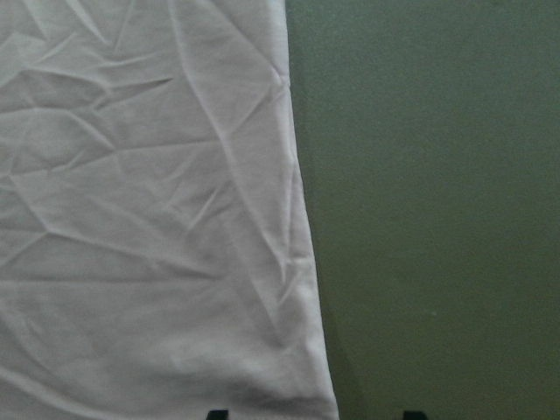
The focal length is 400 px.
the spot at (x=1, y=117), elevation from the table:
0.00 meters
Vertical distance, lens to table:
0.16 meters
